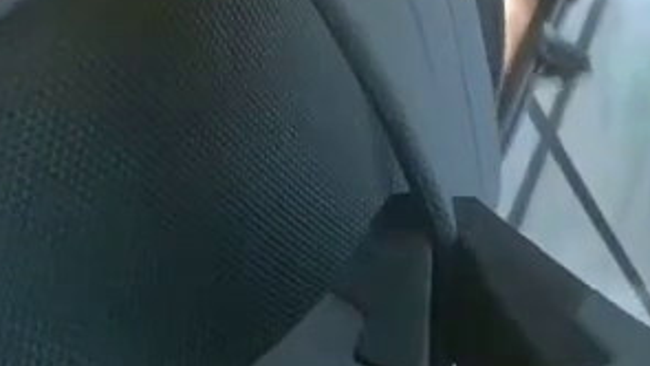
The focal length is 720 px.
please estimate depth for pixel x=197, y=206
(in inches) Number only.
4.3

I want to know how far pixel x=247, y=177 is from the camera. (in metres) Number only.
0.112

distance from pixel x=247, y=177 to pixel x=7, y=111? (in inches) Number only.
1.4

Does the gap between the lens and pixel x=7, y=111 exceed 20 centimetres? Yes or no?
No.

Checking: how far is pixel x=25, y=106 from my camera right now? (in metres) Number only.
0.098

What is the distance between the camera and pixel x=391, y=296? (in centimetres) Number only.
7.4

